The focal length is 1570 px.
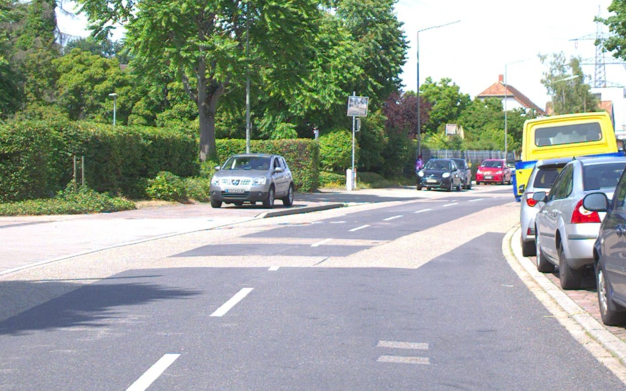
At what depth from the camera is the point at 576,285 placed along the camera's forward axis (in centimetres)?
1794

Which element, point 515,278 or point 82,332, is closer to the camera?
point 82,332

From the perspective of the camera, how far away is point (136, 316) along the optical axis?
46.3 ft

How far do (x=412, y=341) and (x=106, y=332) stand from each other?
2511 millimetres

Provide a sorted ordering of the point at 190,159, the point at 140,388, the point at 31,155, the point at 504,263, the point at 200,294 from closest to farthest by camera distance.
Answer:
the point at 140,388
the point at 200,294
the point at 504,263
the point at 31,155
the point at 190,159

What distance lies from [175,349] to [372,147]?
2471 inches

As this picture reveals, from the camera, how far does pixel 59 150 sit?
136 ft

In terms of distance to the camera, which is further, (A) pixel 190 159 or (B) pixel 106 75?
(B) pixel 106 75

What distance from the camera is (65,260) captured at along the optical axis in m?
22.0

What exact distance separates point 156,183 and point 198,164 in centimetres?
630

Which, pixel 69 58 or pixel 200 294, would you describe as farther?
pixel 69 58

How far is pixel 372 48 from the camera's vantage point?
75.2m

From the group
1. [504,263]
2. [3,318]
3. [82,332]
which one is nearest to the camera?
[82,332]

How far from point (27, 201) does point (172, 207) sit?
366cm

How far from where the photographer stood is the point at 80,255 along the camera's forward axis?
75.9 feet

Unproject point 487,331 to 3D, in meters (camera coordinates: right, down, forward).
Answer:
(1.48, 1.14, 13.38)

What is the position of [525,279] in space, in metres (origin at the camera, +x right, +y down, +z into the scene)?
(2.52, 0.98, 18.70)

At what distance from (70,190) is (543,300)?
2652 cm

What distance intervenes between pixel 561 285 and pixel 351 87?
2216 inches

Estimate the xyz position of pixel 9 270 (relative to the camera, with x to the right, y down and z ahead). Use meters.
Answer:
(-3.96, 0.97, 20.54)

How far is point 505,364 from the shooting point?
11449 mm

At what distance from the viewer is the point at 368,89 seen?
72334 millimetres

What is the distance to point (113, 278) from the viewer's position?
18.3 meters
